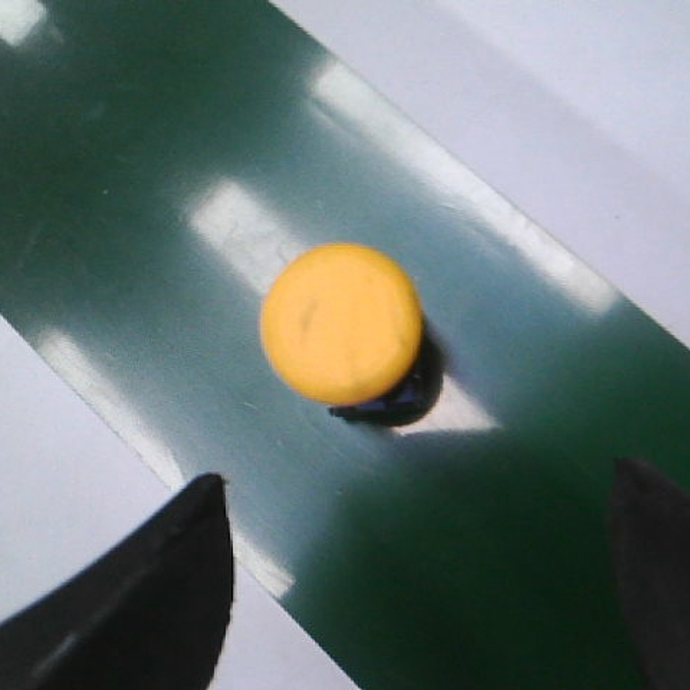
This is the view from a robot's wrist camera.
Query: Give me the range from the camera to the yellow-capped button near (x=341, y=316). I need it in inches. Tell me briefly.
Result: 5.0 inches.
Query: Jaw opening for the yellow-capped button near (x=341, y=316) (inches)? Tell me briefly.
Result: Roughly 1.2 inches.
